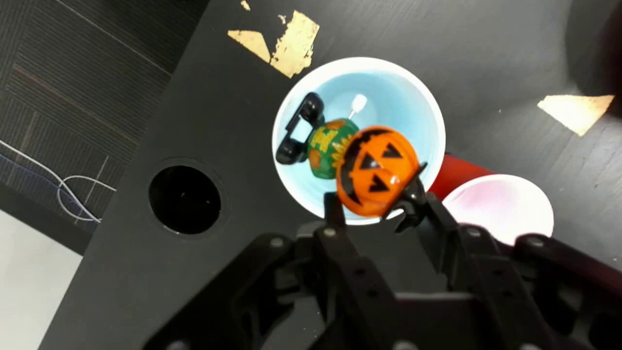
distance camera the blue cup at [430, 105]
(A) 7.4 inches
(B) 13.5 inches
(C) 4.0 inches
A
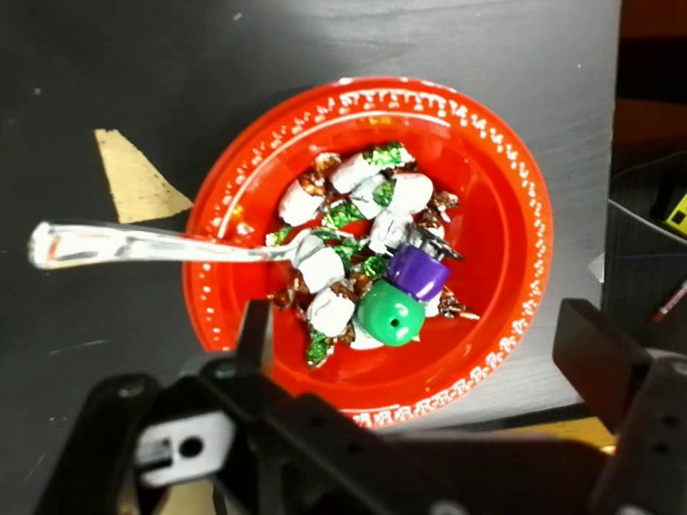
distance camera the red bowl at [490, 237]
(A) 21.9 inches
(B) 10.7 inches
B
